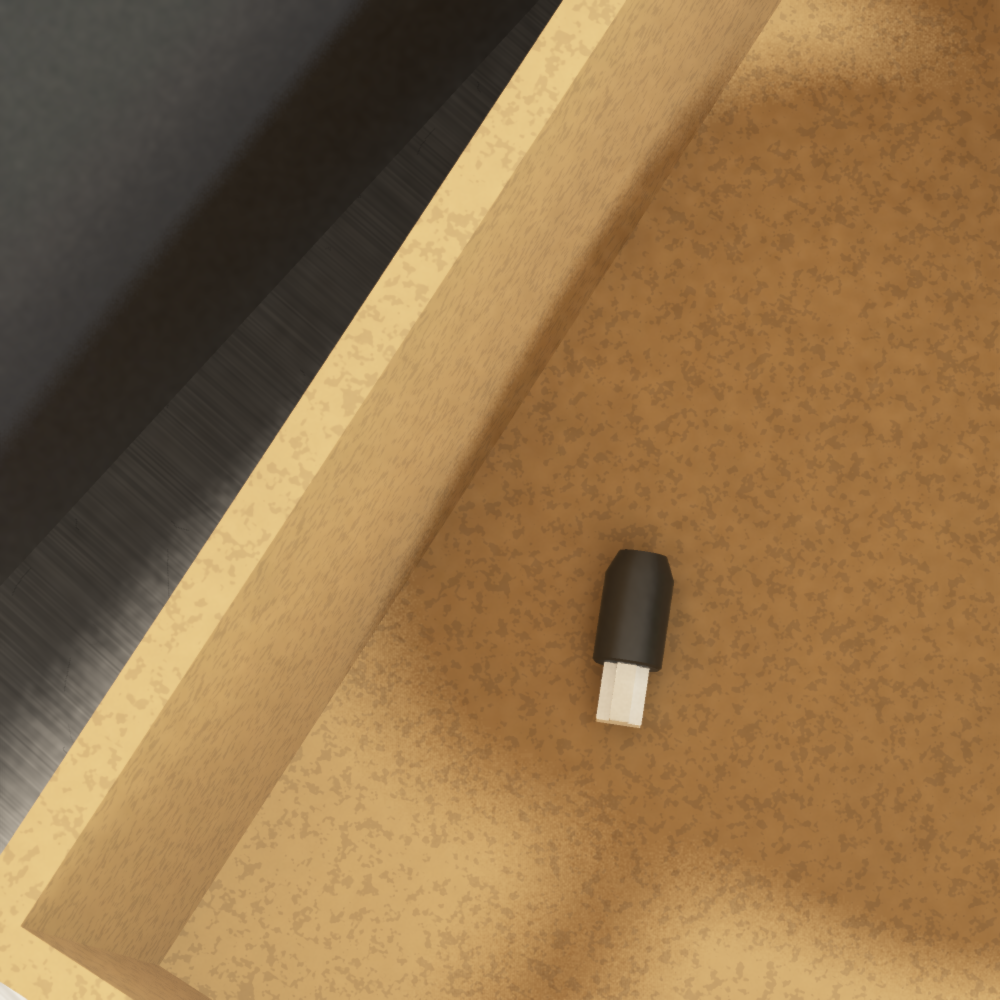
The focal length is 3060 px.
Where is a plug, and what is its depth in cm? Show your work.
Location: (631, 632)
Opposite edges: (617, 724), (643, 551)
Span in the image = sqrt((643 - 617)^2 + (724 - 551)^2) = 175 px
Physical span: about 4.5 cm
Distance = focal length * physical span / span in the image = 3060 * 4.5 / 175 = 78.7 cm
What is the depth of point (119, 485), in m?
0.806
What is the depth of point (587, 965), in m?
0.779
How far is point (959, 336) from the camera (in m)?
0.808
